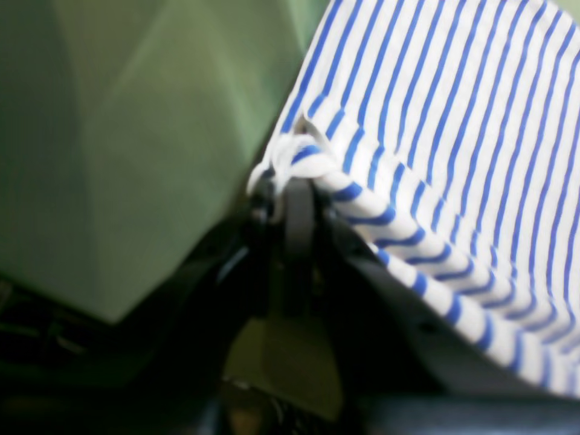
> Give the depth of the t-shirt seen at <433, 151> relative to the camera.
0.247 metres
> What depth does the camera see the spot at <446, 107> at?
0.256 metres
> Which sits closer to the camera, the spot at <25, 329> or the spot at <139, 73>, in this frame?
the spot at <139, 73>
> Give me the range from the camera to the spot at <196, 102>.
0.239 metres
> Say the depth of the spot at <71, 56>.
0.225 metres
> Is the spot at <239, 226> further back in the scene than the spot at <150, 206>?
no
> How distant is the t-shirt seen at <433, 151> from the spot at <239, 226>?
0.202 metres
